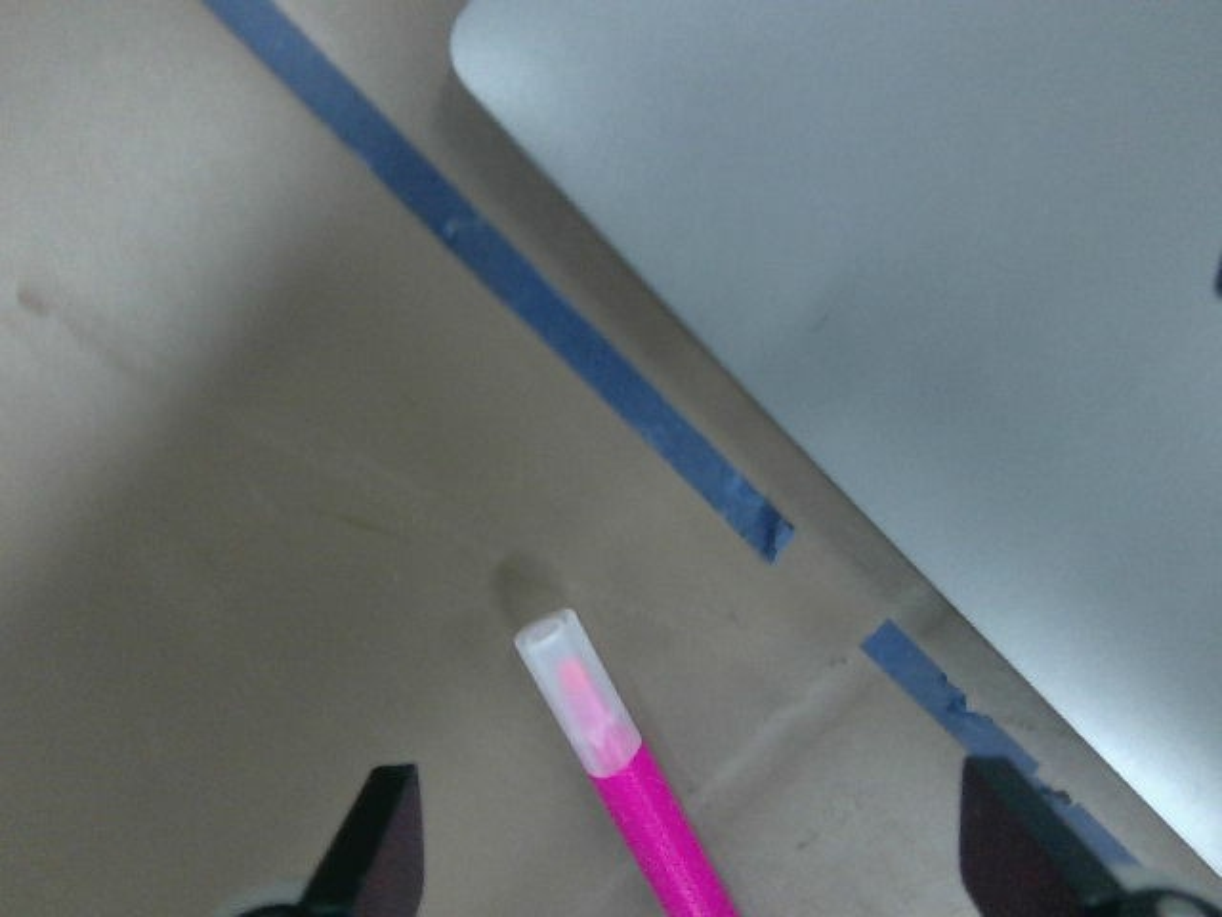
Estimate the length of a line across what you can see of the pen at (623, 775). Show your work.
Actual size ~ 1.5 cm
Edges: (597, 790), (654, 759)
Size in pixels = sqrt((654 - 597)**2 + (790 - 759)**2) = 65 px
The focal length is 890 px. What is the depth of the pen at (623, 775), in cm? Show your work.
Distance from the camera = focal length * actual size / size in pixels = 890 * 1.5 / 65 = 20.5 cm
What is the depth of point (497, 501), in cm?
20.1
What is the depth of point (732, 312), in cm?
18.7
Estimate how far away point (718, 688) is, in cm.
21.5
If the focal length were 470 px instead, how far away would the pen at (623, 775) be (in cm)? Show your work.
Distance from the camera = focal length * actual size / size in pixels = 470 * 1.5 / 65 = 10.8 cm
